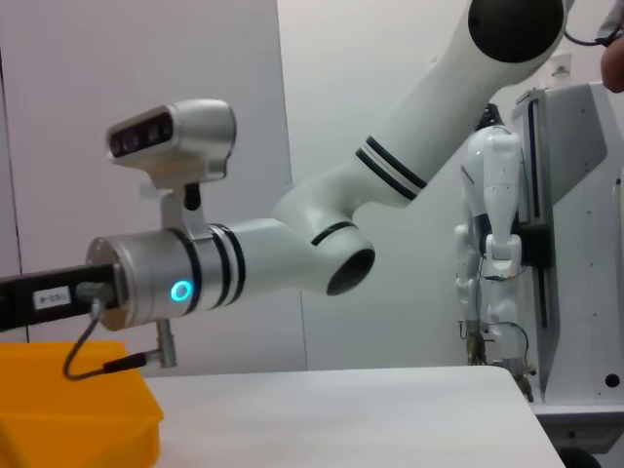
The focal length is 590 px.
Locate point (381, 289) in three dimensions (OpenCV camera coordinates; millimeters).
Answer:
(310, 216, 2413)

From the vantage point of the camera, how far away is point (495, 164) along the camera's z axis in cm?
184.0

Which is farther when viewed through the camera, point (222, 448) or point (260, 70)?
point (260, 70)

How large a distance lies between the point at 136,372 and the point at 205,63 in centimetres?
48.9

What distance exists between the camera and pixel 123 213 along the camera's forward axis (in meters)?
0.84

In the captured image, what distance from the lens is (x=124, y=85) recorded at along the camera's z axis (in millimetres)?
828

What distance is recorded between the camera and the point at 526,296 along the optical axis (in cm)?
190.8

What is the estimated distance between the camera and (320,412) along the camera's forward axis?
0.61 m

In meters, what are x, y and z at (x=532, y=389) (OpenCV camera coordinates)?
(0.753, 0.509, 1.987)

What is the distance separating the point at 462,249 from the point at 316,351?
0.72m

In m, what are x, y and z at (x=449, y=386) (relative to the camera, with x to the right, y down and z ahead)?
(0.160, 0.167, 0.662)

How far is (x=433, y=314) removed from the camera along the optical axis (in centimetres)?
240.5

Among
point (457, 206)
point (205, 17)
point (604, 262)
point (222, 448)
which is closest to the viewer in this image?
point (222, 448)

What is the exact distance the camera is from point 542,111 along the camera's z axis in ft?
6.25

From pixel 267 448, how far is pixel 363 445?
0.09 meters

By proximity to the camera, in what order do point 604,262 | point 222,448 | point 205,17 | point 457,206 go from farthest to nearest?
point 457,206, point 604,262, point 205,17, point 222,448

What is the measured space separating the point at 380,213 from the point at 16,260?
5.640 ft

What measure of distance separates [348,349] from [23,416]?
2.00m

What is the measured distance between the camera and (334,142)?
7.894 ft

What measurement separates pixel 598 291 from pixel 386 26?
4.187ft

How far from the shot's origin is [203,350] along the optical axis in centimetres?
83.6

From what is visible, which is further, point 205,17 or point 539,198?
point 539,198

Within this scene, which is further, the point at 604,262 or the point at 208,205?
the point at 604,262
